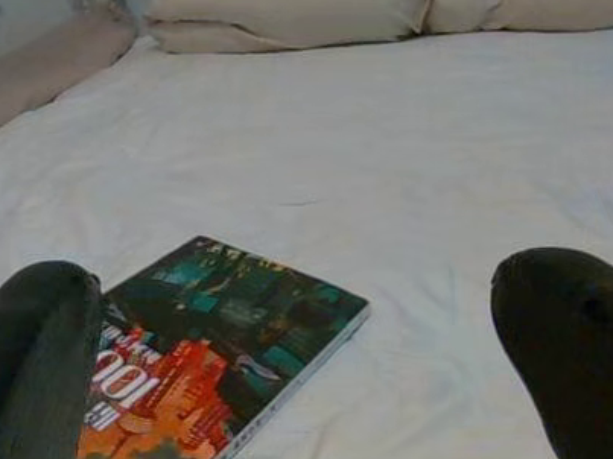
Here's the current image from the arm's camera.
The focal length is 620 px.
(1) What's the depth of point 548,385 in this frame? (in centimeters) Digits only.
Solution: 9.1
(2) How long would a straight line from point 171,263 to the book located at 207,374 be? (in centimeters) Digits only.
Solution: 12.1
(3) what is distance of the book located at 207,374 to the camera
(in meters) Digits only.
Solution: 0.320
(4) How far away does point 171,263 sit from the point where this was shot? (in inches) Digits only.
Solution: 16.6
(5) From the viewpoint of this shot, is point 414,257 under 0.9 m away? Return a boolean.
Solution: True
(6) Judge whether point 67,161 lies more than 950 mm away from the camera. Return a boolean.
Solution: False
